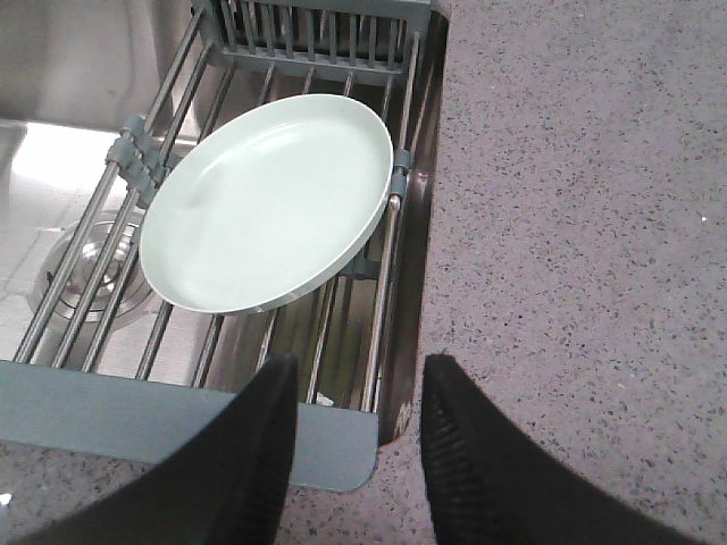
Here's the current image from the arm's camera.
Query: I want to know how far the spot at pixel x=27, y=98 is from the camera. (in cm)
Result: About 57.5 cm.
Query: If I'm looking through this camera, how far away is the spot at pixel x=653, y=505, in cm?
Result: About 24.7 cm.
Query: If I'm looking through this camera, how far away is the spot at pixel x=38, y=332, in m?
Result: About 0.315 m.
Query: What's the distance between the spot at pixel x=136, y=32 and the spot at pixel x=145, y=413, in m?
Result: About 0.363 m.
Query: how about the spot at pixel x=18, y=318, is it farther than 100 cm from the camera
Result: Nope.
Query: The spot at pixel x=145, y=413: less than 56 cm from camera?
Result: Yep.
